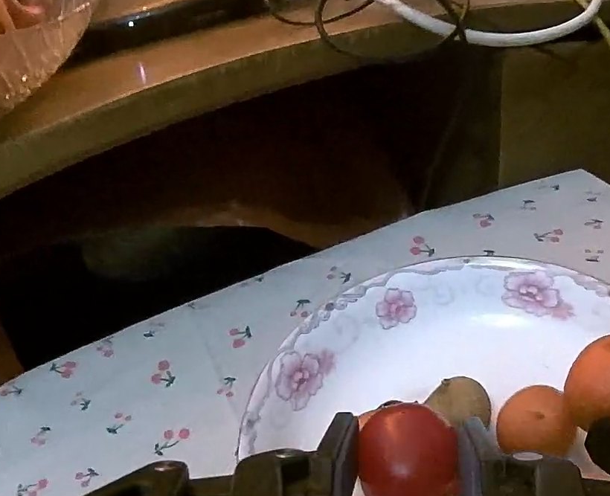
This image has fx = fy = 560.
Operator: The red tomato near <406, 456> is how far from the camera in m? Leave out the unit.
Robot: 0.133
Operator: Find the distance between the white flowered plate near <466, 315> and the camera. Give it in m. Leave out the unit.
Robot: 0.246
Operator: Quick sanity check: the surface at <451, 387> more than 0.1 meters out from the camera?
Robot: Yes
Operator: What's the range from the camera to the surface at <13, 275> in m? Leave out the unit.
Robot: 0.333
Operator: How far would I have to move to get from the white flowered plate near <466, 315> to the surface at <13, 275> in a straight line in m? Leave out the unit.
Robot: 0.284
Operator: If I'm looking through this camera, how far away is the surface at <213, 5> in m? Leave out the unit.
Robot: 0.335
